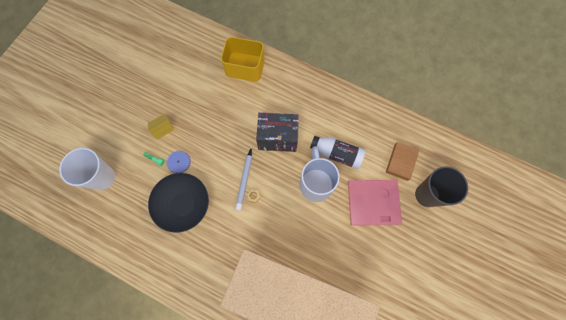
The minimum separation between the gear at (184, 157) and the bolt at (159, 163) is 0.5 cm.
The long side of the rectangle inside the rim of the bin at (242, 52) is 8.4 cm.
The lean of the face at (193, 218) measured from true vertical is 56 degrees.
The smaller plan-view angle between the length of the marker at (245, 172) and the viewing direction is 9 degrees.
